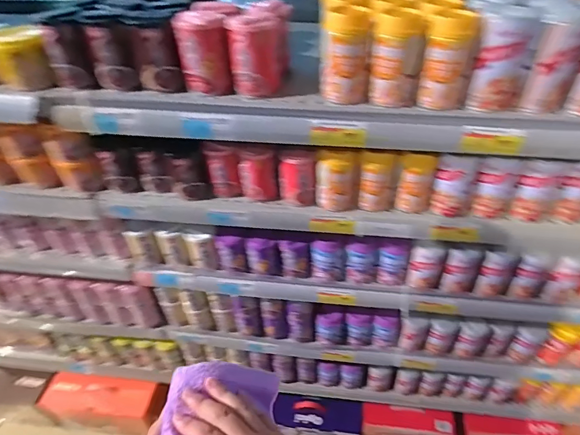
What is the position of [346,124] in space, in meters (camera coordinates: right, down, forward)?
(0.082, -0.133, 0.570)

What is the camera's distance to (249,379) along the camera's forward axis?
449 millimetres

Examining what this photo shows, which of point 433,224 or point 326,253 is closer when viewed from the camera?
point 433,224

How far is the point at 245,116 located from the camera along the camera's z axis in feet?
1.936

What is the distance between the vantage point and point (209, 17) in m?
0.565

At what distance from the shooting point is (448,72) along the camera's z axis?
518mm

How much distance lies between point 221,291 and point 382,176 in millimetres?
455

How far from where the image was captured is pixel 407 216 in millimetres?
667

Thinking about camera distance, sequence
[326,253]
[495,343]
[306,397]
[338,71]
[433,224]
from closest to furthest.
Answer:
[338,71]
[433,224]
[326,253]
[495,343]
[306,397]

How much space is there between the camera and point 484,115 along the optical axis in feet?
1.767

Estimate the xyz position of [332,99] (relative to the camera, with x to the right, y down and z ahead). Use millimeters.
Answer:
(62, -167, 571)

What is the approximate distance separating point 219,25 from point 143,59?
0.405ft

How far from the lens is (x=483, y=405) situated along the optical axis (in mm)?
1059

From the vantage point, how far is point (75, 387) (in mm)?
1294

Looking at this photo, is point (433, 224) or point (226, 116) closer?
point (226, 116)

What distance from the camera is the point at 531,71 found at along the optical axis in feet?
1.645

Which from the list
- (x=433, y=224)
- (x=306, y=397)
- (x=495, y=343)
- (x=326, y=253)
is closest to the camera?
(x=433, y=224)

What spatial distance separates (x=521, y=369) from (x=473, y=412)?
250 mm

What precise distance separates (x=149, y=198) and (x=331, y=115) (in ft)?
1.293

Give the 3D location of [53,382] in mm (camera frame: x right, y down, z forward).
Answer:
(-748, 528, 1294)

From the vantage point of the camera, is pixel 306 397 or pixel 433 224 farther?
pixel 306 397

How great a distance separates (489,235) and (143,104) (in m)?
0.597

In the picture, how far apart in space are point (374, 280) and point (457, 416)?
64.5 centimetres
